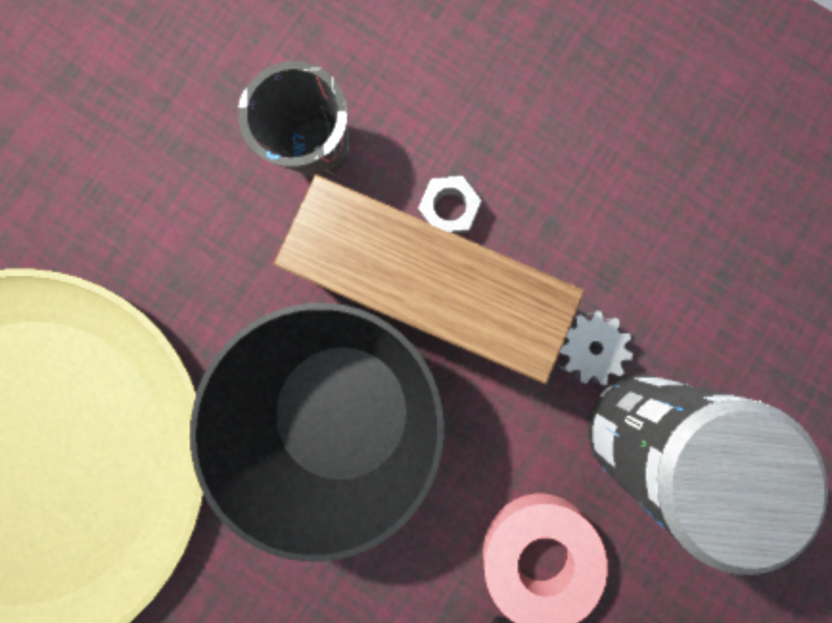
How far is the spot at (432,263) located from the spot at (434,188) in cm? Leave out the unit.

7.0

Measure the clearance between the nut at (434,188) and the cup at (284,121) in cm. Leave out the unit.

5.3

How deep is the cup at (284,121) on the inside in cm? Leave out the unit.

4.8

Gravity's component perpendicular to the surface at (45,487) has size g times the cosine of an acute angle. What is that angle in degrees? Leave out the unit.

0

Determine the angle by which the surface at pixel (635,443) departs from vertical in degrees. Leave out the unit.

0

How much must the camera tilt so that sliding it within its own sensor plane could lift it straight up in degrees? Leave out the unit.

85

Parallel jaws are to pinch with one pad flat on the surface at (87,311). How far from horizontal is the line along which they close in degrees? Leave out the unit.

68

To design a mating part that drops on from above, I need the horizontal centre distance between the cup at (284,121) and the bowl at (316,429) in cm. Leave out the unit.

16.5

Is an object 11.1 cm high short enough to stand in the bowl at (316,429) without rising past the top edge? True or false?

false

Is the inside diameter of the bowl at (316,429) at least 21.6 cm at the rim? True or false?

false

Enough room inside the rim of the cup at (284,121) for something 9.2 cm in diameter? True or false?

false

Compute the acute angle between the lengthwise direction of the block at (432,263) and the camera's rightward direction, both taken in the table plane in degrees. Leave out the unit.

24

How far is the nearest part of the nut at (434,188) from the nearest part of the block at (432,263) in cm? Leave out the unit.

0.5

